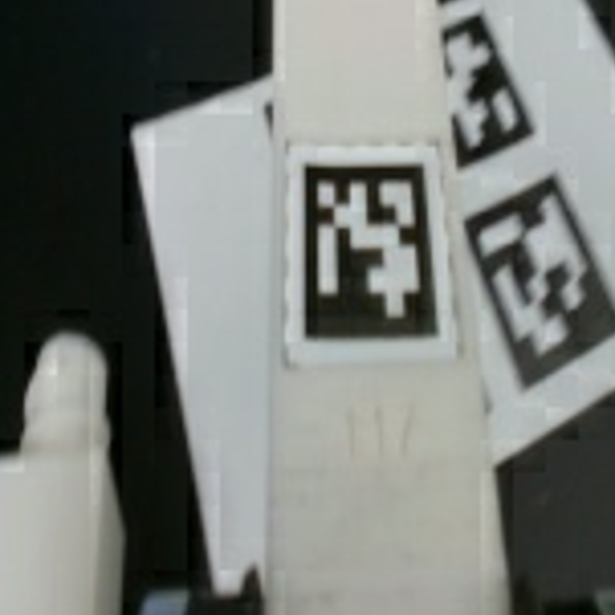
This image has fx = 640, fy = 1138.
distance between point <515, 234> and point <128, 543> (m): 0.16
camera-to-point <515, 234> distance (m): 0.25
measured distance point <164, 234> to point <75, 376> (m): 0.06
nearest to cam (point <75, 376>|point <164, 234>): point <75, 376>
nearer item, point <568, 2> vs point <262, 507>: point <262, 507>
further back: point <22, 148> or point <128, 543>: point <22, 148>
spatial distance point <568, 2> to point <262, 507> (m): 0.21
